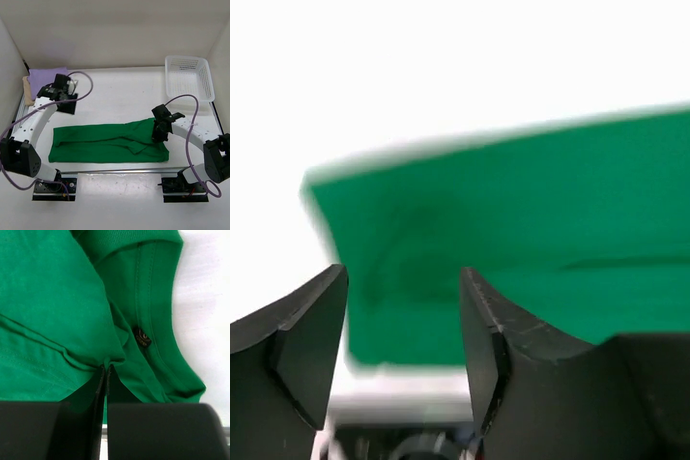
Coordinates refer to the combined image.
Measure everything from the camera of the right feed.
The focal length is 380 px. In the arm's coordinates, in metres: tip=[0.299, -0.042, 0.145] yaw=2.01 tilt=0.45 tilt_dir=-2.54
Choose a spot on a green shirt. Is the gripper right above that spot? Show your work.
Green shirt: pixel (549, 217)
Where the gripper would land: (425, 170)
Offset right in the picture ≈ 0.092 m
Offset up in the picture ≈ -0.032 m
Picture right, in the arm's axes = (cos(yaw), sin(yaw)) = (cos(2.01), sin(2.01)) = (-0.425, 0.905)
Picture up, in the arm's axes = (-sin(yaw), cos(yaw)) = (-0.905, -0.425)
Move = offset right · picture right + offset up · picture up = 0.092 · (-0.425, 0.905) + (-0.032) · (-0.905, -0.425) = (-0.010, 0.097) m
New position = tip + move = (0.299, -0.042) + (-0.010, 0.097) = (0.289, 0.055) m
Distance to move = √((-0.010)² + 0.097²) = 0.098 m
Lined up (within 0.02 m)? 0.098 ≥ 0.02, so no
